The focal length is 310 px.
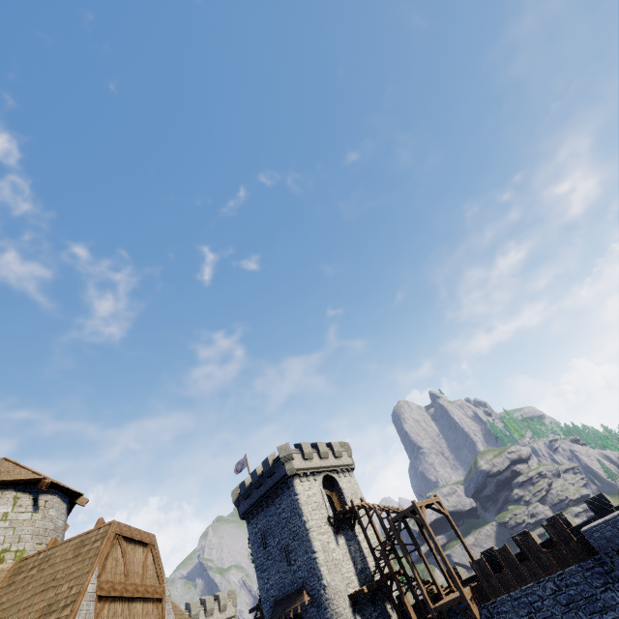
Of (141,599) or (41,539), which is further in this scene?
(41,539)

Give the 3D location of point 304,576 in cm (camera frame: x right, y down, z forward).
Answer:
(-48, 2432, 2814)

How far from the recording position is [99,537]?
990 cm

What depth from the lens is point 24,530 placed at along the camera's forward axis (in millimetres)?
10992

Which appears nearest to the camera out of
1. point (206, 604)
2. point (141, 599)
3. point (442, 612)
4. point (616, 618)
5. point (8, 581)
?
point (8, 581)

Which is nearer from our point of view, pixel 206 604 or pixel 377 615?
pixel 377 615

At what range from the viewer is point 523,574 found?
20141 mm

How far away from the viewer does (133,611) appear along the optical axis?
9.96 metres

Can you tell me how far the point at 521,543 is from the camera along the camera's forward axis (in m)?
20.6

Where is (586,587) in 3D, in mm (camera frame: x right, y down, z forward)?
(16200, 16256, 18094)

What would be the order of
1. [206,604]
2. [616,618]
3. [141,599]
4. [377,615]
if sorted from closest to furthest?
[141,599] < [616,618] < [377,615] < [206,604]

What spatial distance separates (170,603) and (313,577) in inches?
810

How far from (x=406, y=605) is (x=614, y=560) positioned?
14.7 meters

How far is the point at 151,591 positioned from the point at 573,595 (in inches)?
929

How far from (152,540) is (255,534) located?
26974 mm

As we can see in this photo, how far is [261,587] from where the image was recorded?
3148cm

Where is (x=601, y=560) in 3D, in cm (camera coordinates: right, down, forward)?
(1693, 1457, 1797)

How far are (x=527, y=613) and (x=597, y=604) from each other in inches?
159

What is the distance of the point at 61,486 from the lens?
41.8ft

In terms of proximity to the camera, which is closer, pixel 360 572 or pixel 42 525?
pixel 42 525

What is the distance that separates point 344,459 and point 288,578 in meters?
13.0

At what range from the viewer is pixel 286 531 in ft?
102

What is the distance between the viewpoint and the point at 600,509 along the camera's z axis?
69.2 feet
